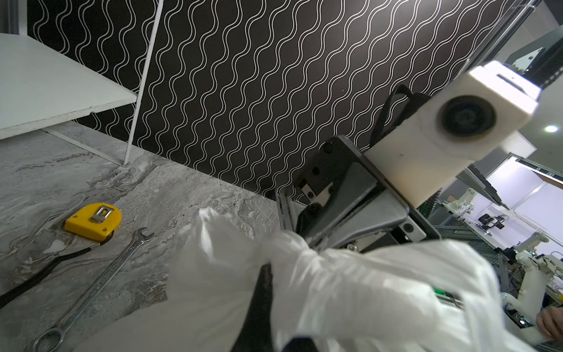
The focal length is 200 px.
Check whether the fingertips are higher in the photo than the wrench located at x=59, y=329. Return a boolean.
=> true
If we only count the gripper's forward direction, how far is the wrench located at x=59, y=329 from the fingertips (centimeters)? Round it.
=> 6 centimeters
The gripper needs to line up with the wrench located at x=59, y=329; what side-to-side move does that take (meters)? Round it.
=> 0.24 meters to the left
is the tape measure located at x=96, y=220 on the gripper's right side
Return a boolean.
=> false
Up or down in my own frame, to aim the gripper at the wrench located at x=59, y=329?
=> down
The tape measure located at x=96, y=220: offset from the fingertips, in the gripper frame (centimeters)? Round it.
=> 28 centimeters to the left, 13 centimeters down and 18 centimeters forward
